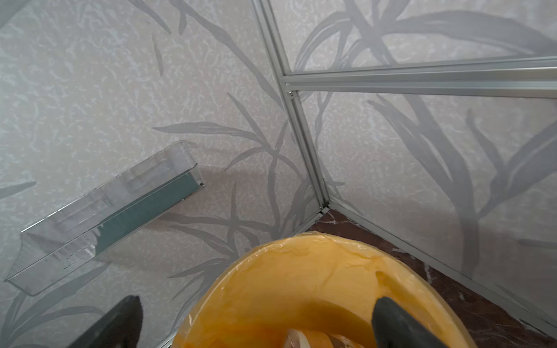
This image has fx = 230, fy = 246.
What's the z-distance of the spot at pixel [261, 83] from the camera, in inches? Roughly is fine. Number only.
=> 24
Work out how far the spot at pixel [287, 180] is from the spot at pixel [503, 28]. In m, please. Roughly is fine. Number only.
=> 0.53
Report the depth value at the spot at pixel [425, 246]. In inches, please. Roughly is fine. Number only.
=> 22
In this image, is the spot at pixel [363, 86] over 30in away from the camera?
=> No
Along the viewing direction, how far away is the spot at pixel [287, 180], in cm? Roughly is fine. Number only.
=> 74
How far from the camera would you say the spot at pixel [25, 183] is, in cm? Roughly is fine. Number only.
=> 40
